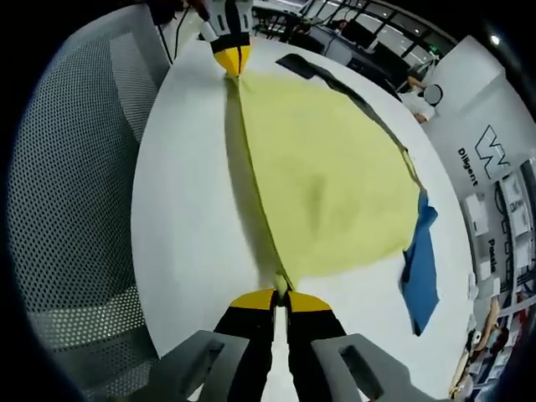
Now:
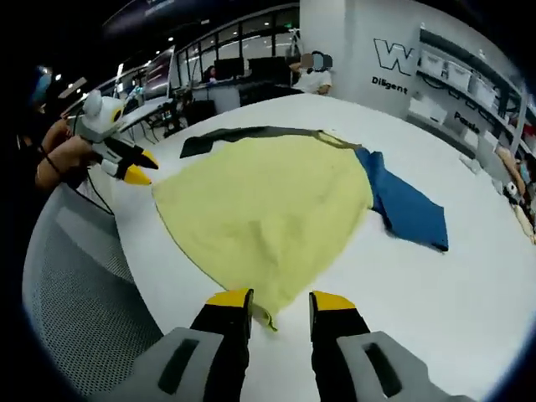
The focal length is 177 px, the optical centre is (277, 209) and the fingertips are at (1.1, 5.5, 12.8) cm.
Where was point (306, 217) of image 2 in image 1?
[361, 211]
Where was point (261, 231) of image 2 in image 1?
[323, 189]
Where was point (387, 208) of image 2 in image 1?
[413, 263]
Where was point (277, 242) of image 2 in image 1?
[329, 210]
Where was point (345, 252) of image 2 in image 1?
[368, 269]
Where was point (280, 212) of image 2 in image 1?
[343, 188]
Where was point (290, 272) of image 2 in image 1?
[325, 245]
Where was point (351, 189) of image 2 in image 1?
[401, 222]
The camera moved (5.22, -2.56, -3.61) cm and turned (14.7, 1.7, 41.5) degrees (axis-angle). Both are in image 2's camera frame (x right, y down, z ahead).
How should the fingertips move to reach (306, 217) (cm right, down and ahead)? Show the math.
In image 1: (361, 211)
Lens distortion: too large to triangulate
Depth ≈ 24.4 cm
Right of the camera = (x - centre x) * depth / focal length = (306 - 277) * 24.4 / 177 = 4.0 cm
Down from the camera = (y - centre y) * depth / focal length = (217 - 209) * 24.4 / 177 = 1.1 cm
Offset = (right, down, depth) - fingertips = (4.0, 1.1, 24.4) - (1.1, 5.5, 12.8) = (2.9, -4.4, 11.6) cm
Would closing now pinch that exact spot? no
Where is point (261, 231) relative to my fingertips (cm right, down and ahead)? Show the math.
In image 1: (323, 189)
Lens distortion: small
Without the rotation = (323, 189) rotated by (-14.7, -1.7, -41.5) degrees = (308, 208)
Shift in x = 308 - 261 = 47 px
Pixels from centre = 308 - 277 = 31 px
Depth = (focal length * move right - pixels from centre * move ahead) / shift = (177 * 5.22 - 31 * (-3.61)) / 47 = (923.94 - (-111.91)) / 47 = 1035.85 / 47 = 22.0 cm
Right of the camera = (x - centre x) * depth / focal length = (261 - 277) * 22.0 / 177 = -2.0 cm
Down from the camera = (y - centre y) * depth / focal length = (231 - 209) * 22.0 / 177 = 2.7 cm
Offset = (right, down, depth) - fingertips = (-2.0, 2.7, 22.0) - (1.1, 5.5, 12.8) = (-3.1, -2.8, 9.2) cm
Would closing now pinch that exact spot? no
